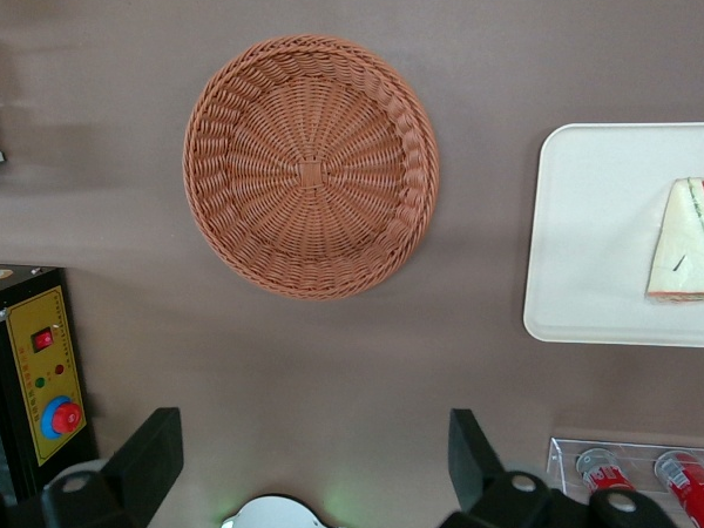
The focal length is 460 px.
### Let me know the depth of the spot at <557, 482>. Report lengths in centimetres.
62.7 cm

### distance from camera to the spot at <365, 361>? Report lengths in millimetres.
627 mm

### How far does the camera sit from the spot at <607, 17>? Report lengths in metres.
0.481 m

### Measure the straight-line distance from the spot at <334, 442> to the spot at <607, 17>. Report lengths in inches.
24.9 in

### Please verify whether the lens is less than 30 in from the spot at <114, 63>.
Yep

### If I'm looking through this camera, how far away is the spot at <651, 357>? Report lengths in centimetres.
57.5 cm

